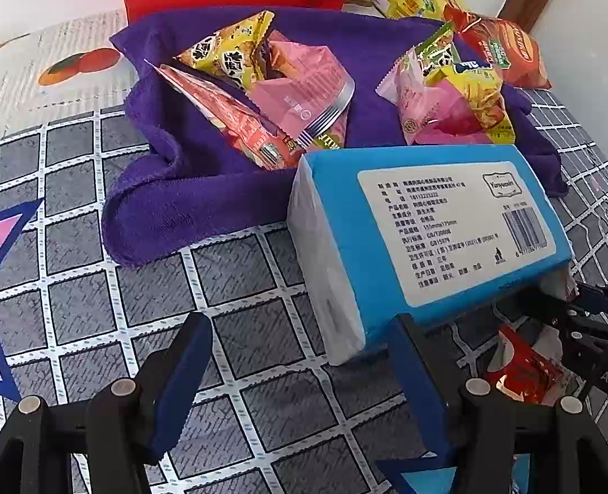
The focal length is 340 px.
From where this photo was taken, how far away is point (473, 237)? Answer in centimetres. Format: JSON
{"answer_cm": 14.6}

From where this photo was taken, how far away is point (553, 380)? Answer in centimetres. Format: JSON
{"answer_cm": 15.5}

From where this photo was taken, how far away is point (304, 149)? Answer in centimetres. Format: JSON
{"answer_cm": 20.1}

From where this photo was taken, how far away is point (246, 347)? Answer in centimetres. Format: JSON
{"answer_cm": 16.0}

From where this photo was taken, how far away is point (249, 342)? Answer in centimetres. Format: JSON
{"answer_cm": 16.1}

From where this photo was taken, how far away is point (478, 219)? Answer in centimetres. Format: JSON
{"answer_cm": 15.1}

